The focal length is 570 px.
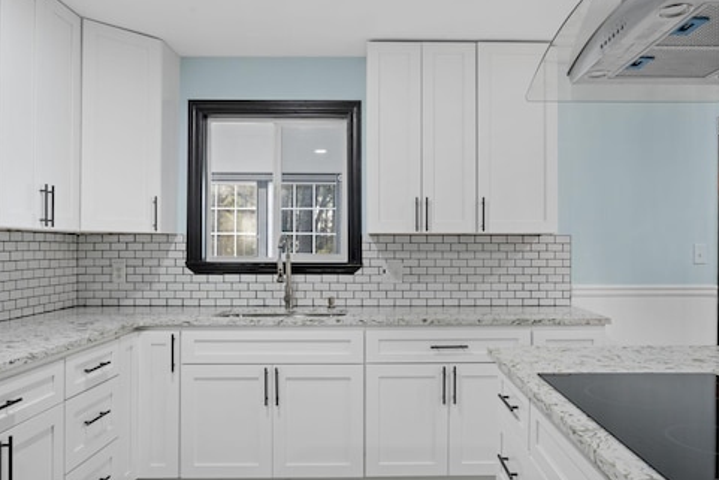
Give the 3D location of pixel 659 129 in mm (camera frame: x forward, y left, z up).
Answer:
(3410, -1845, 679)

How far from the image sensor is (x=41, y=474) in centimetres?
210

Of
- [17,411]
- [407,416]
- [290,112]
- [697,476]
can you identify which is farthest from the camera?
[290,112]

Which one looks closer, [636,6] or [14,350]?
[636,6]

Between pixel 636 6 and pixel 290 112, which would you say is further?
pixel 290 112

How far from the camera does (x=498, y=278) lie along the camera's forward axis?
135 inches

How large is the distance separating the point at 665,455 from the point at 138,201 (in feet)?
9.51

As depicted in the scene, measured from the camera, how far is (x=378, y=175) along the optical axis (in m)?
3.18

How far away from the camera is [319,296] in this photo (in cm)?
349

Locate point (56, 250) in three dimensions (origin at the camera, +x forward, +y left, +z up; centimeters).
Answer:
(332, 172, -6)

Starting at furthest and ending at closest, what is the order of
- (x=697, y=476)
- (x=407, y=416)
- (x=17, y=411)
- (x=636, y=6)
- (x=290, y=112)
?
(x=290, y=112) > (x=407, y=416) > (x=17, y=411) > (x=636, y=6) > (x=697, y=476)

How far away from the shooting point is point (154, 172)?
127 inches

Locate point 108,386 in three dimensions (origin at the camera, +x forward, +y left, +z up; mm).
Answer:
(2660, 1149, -673)

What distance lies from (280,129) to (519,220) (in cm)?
157

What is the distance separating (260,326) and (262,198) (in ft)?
4.67

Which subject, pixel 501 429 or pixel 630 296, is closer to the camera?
pixel 501 429

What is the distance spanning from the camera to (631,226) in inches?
135

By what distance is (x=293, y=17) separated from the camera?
2.95 m

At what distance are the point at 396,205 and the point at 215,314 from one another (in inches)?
46.2

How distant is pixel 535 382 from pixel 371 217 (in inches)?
69.5

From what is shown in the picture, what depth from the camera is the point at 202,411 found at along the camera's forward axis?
2.97 meters

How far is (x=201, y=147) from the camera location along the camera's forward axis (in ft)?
11.6

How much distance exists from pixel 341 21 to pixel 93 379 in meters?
2.08
